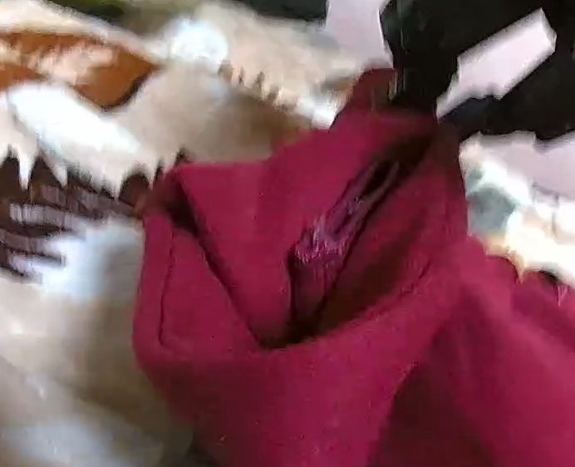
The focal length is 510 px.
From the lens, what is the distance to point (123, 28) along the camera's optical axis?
36.7 cm

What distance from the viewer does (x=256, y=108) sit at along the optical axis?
0.32m

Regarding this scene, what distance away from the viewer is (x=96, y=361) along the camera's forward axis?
0.14 metres

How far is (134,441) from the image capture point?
12.5cm

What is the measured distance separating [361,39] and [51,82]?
279mm

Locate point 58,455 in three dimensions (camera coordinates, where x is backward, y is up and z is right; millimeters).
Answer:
(-108, -53, -57)

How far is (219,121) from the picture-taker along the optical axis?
293mm

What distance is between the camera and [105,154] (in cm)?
21.3

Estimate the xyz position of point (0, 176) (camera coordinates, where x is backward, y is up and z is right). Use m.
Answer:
(-0.182, 0.026, -0.115)

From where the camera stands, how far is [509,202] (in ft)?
1.40

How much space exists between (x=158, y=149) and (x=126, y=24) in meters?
0.18

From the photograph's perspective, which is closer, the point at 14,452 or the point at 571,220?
the point at 14,452

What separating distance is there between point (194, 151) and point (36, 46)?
0.397 ft

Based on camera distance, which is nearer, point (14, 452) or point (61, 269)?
point (14, 452)

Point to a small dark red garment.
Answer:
(508, 393)

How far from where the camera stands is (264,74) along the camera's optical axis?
412 millimetres

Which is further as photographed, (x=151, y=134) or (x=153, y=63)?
(x=153, y=63)

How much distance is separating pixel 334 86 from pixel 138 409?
341 mm
